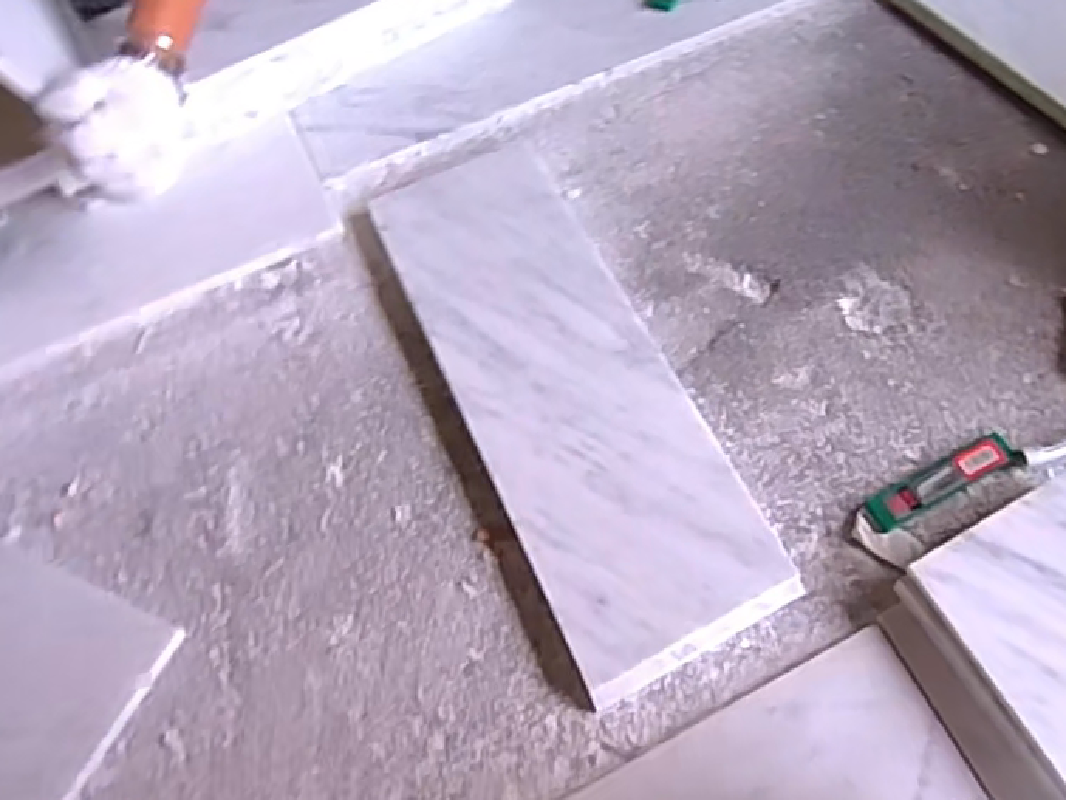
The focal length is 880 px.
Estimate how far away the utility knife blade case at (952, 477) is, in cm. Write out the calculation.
Edge pixels: (865, 519), (1012, 446)
Physical size: about 11.6 cm
Size in pixels = sqrt((1012 - 865)^2 + (519 - 446)^2) = 164 px
Depth = focal length * physical size / size in pixels = 880 * 11.6 / 164 = 62.2 cm
